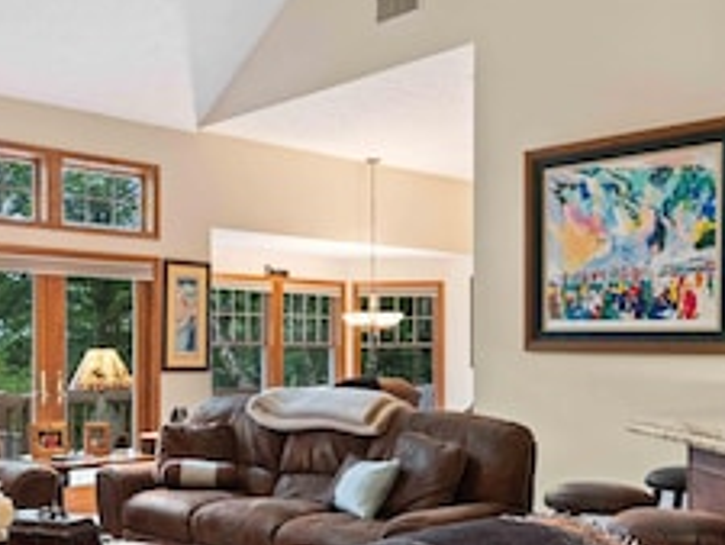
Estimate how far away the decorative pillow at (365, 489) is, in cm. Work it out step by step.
Opposite edges: (332, 489), (392, 489)
Actual span ≈ 29.0 cm
Apparent span = 392 - 332 = 60 px
Focal length ≈ 960 px
Distance = focal length · actual span / apparent span = 960 · 29.0 / 60 = 464.0 cm
